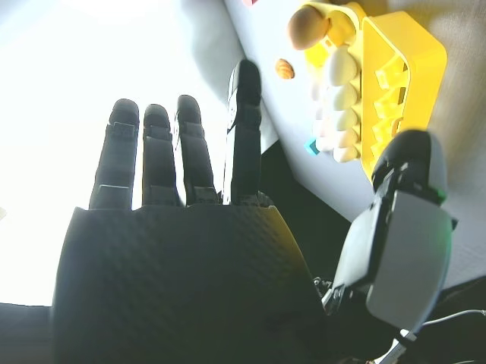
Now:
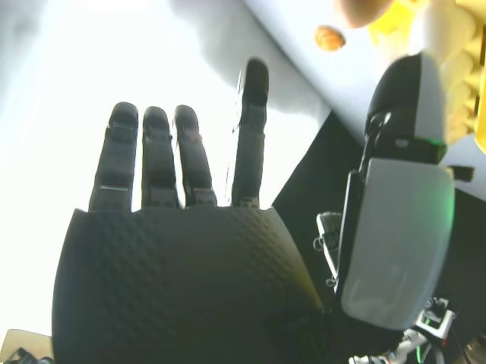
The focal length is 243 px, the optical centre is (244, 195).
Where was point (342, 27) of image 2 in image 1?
[295, 63]
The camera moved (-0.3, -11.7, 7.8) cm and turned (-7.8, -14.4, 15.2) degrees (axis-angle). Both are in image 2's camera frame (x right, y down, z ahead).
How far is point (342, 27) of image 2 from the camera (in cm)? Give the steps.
In image 1: (295, 63)
Lens distortion: too large to triangulate
Depth by eye ~ 30.1 cm
